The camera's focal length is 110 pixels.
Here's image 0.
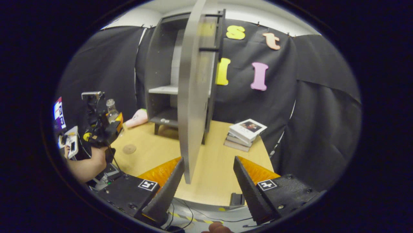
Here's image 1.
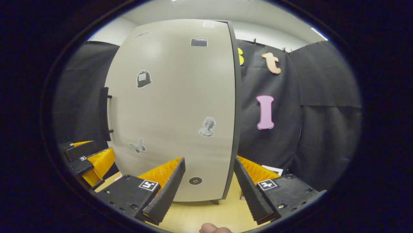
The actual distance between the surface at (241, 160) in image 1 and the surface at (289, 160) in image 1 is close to 96.2 centimeters.
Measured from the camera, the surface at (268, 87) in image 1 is 67.3 centimeters away.
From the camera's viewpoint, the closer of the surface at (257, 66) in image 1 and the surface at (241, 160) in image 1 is the surface at (241, 160) in image 1.
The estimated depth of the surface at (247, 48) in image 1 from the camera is 67.8 centimeters.
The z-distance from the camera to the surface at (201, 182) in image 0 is 35.2 centimeters.
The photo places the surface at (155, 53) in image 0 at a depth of 43.1 centimeters.
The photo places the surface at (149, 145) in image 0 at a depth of 52.9 centimeters.
